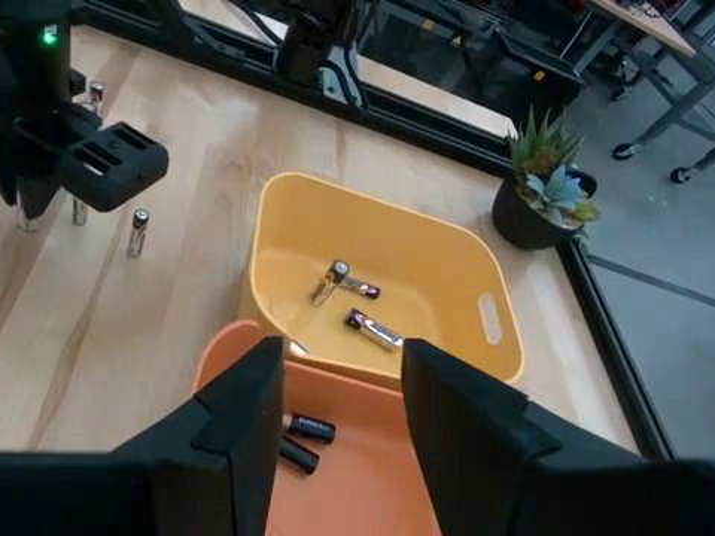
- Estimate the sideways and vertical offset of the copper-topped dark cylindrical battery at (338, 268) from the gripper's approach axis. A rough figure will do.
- Right 2 centimeters, then down 7 centimeters.
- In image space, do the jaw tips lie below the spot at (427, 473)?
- No.
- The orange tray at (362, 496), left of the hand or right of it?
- Right.
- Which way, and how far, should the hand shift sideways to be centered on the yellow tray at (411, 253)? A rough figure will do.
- Right 8 centimeters.
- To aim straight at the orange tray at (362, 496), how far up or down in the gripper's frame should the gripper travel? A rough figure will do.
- Down 19 centimeters.
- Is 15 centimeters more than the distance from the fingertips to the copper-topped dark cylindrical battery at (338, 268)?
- No.
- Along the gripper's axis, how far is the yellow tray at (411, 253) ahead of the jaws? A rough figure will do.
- 30 centimeters.
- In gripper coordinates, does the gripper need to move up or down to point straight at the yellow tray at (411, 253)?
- Down.
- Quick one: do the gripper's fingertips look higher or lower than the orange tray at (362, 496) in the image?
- Higher.
